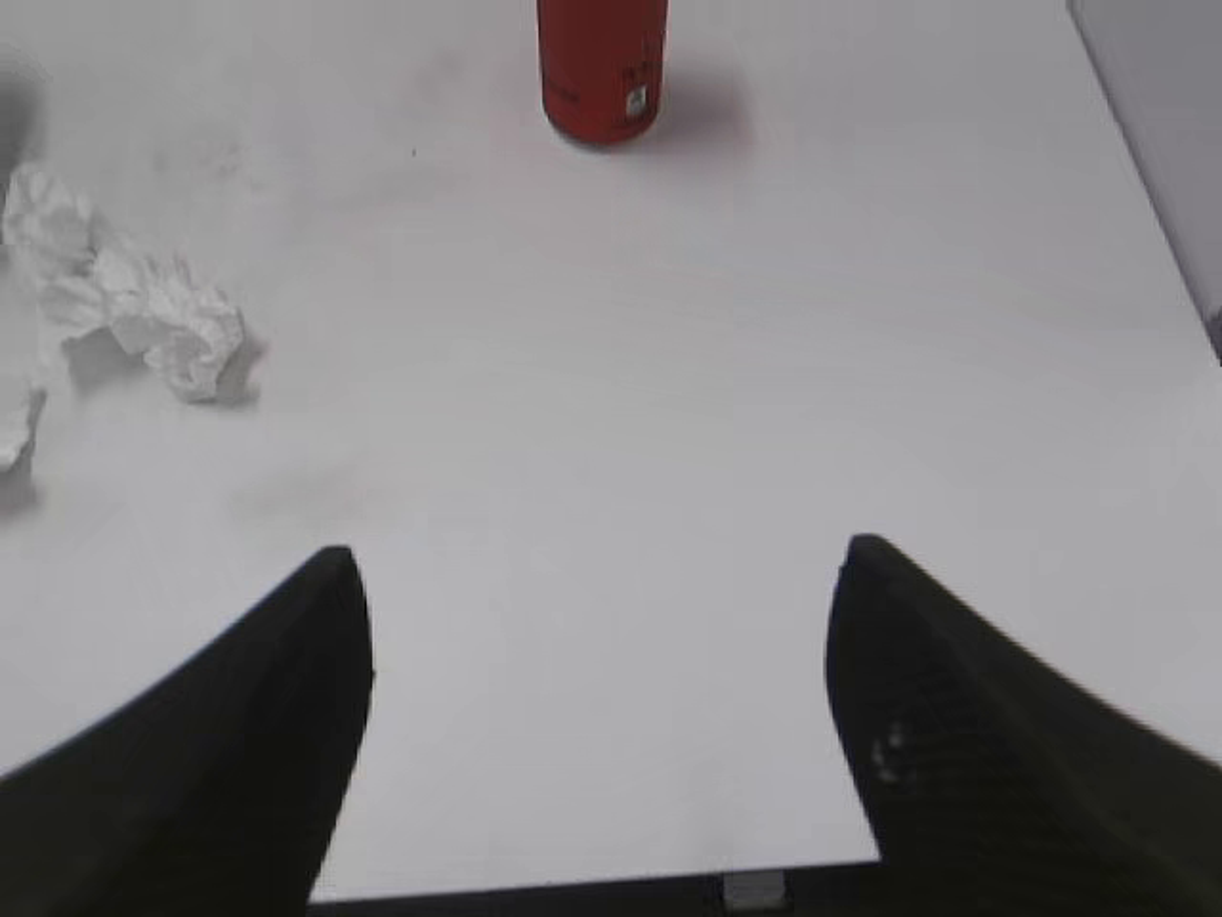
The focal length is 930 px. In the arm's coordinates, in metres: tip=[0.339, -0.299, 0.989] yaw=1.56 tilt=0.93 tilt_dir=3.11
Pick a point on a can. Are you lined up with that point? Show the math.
Can: pixel (600, 46)
Where the gripper would land, going straight down: (582, 814)
Error right in the image ≈ 0.007 m
Error up in the image ≈ 0.285 m
Image right, in the arm's axes = (cos(yaw), sin(yaw)) = (cos(1.56), sin(1.56)) = (0.011, 1.000)
Image up, in the arm's axes = (-sin(yaw), cos(yaw)) = (-1.000, 0.011)
Move = error right * image right + error up * image up = 0.007 * (0.011, 1.000) + 0.285 * (-1.000, 0.011) = (-0.285, 0.010) m
New position = tip + move = (0.339, -0.299) + (-0.285, 0.010) = (0.054, -0.289) m
Length of the move = sqrt((-0.285)^2 + 0.010^2) = 0.285 m
Lined up (within 0.02 m)? 0.285 >= 0.02, so no
